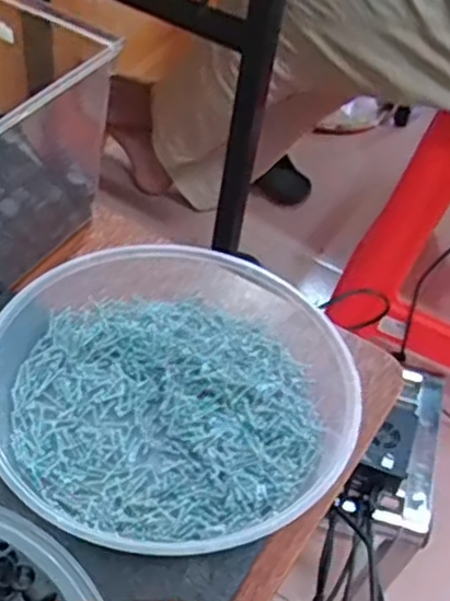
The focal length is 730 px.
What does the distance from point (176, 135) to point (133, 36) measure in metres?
0.183

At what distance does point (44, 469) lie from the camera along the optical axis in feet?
1.364

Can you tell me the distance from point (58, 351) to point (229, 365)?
11.3 cm

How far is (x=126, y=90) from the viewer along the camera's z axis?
1.382 meters

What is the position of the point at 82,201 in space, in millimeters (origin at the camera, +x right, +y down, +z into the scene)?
(-110, -74, 569)

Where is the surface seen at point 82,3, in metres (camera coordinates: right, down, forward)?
(-0.244, -0.496, 1.296)

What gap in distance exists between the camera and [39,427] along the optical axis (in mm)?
437

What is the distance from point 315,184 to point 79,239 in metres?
0.993

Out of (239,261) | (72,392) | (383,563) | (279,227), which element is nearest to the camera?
(72,392)

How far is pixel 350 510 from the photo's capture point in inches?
27.97

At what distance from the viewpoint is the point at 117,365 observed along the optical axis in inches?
18.80

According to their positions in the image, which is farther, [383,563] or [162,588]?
[383,563]

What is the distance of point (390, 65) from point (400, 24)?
0.149 feet

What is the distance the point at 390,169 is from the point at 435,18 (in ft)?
1.689

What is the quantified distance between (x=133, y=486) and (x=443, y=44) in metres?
0.699

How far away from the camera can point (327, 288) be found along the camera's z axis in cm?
144.9

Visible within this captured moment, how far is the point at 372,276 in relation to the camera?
1.288m

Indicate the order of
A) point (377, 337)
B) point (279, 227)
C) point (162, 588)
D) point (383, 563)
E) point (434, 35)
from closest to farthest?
point (162, 588) < point (383, 563) < point (434, 35) < point (377, 337) < point (279, 227)

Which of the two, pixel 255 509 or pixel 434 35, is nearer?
pixel 255 509

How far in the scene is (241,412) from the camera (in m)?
0.457

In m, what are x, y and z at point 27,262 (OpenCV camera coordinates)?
(-0.147, -0.028, 0.542)

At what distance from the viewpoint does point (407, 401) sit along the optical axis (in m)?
0.809

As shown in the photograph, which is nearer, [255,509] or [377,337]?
[255,509]
